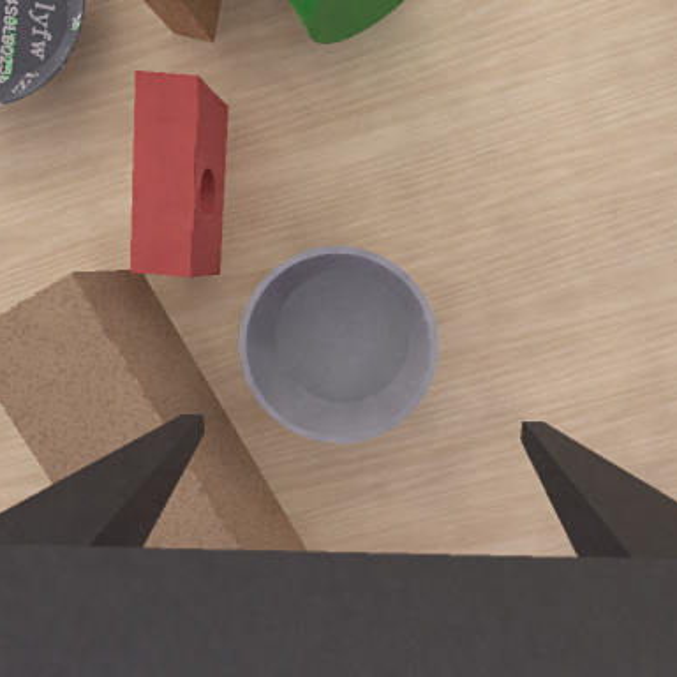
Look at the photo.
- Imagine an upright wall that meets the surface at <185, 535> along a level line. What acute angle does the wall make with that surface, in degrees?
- 90 degrees
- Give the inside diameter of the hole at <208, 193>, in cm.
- 2.0 cm
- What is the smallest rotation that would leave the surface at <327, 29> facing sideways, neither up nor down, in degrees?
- 0 degrees
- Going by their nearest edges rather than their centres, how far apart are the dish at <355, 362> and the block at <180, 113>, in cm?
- 2.3 cm
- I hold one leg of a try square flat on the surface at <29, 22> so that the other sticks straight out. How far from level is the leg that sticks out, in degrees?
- 90 degrees
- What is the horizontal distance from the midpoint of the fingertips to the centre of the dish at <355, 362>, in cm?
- 1.4 cm
